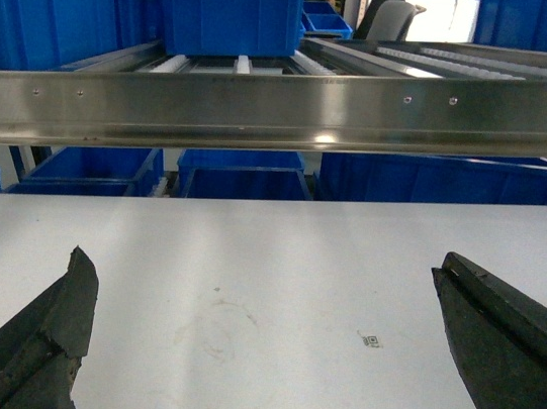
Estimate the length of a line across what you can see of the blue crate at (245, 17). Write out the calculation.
True size ~ 31.0 cm
Edges: (163, 17), (299, 17)
Apparent size = 299 - 163 = 136 px
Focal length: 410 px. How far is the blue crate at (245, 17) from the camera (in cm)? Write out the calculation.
Distance from the camera = focal length * true size / apparent size = 410 * 31.0 / 136 = 93.5 cm
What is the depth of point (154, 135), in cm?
54.6
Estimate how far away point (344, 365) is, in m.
0.365
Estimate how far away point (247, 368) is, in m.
0.360
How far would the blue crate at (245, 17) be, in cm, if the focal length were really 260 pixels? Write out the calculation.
Distance from the camera = focal length * true size / apparent size = 260 * 31.0 / 136 = 59.3 cm
